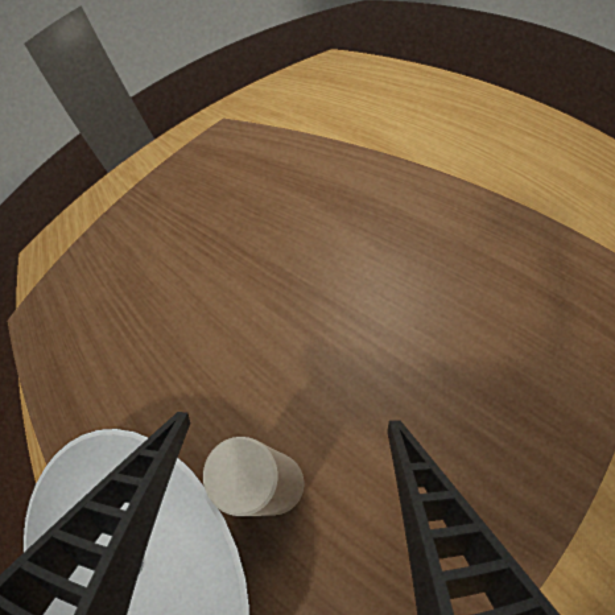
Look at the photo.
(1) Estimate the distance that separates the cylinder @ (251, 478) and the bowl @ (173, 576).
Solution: Somewhere around 9.3 cm.
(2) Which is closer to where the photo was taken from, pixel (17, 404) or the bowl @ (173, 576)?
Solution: The bowl @ (173, 576) is the nearer one.
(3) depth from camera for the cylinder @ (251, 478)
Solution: It's about 12.3 cm away.
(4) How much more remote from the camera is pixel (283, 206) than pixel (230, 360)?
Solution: That's about 6.7 cm.
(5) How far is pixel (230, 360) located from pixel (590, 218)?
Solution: I'd say 28.6 cm.
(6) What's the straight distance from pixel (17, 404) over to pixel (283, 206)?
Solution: approx 157.0 cm
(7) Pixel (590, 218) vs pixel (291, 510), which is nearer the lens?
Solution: Pixel (291, 510).
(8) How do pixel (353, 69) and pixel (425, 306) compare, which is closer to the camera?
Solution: That's pixel (425, 306).
